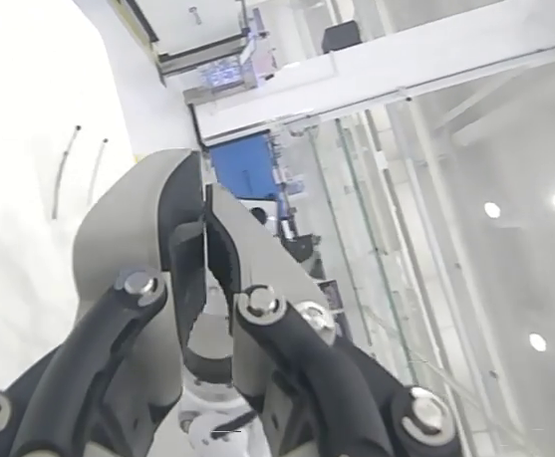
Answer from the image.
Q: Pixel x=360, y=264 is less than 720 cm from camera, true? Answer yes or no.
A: Yes.
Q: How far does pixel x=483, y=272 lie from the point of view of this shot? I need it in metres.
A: I'd say 4.835 m.
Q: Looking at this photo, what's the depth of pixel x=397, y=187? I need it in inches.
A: Depth: 205.3 in.
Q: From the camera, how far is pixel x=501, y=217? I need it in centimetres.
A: 446.0 cm.
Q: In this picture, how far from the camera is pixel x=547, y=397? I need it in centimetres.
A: Roughly 452.5 cm.
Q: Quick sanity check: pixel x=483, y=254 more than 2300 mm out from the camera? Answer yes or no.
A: Yes.
